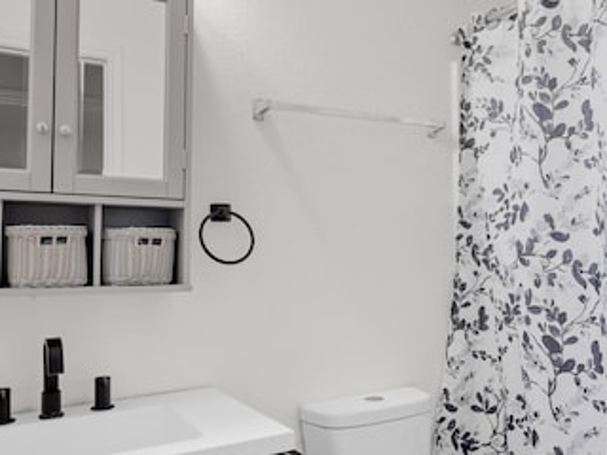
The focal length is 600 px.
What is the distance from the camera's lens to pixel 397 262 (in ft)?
6.53

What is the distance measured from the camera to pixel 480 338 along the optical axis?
1.94 m

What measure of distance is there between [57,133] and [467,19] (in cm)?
148

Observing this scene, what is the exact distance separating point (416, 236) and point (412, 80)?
1.73 feet

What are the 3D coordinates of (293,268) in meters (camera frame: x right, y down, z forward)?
(-0.03, 0.13, 1.81)

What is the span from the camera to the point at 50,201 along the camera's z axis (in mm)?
1398

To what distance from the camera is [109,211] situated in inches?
60.6

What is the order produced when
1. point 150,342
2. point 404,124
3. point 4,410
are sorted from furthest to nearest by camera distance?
point 404,124, point 150,342, point 4,410

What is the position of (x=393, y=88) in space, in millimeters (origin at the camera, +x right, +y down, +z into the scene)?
(305, -461, 2026)

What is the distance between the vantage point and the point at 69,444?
4.52 feet

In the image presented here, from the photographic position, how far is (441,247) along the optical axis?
2.07 m

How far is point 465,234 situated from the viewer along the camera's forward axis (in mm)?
2033

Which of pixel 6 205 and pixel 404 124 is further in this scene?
pixel 404 124

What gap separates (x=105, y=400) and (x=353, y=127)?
1.09m

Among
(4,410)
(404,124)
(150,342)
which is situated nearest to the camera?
(4,410)

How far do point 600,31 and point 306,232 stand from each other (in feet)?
3.15

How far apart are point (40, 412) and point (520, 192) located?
4.66 ft

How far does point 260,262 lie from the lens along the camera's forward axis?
176cm

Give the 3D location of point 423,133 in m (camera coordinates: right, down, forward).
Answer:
(0.42, -0.32, 2.07)

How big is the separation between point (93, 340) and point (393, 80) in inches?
48.7

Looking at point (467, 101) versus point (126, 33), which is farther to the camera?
point (467, 101)

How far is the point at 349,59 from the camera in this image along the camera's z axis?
195cm
